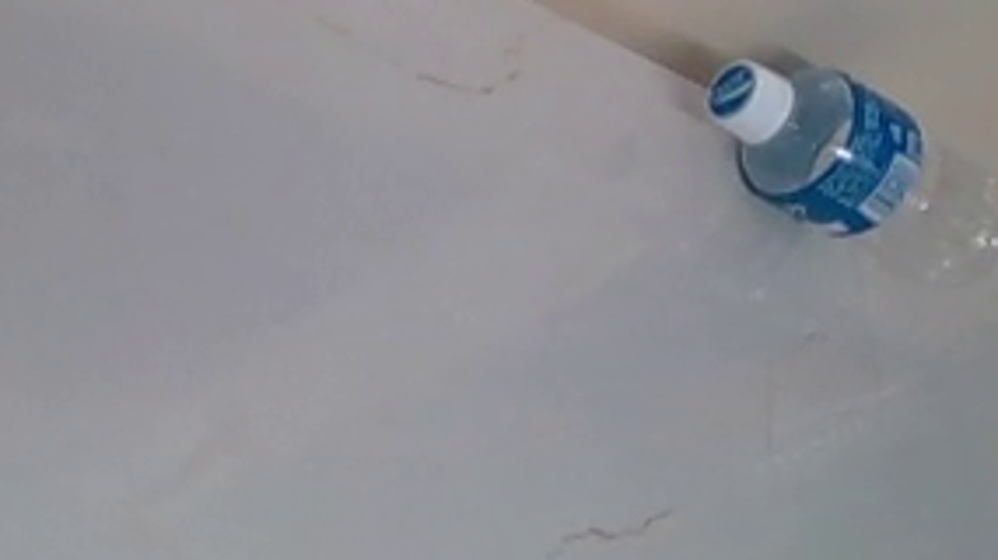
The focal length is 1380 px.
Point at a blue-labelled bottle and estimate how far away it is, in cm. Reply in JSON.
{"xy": [838, 155], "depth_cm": 56.6}
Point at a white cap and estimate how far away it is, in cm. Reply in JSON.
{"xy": [751, 103], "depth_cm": 56.4}
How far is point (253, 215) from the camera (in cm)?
42.2
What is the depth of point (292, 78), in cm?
46.1
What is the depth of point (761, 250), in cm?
59.6
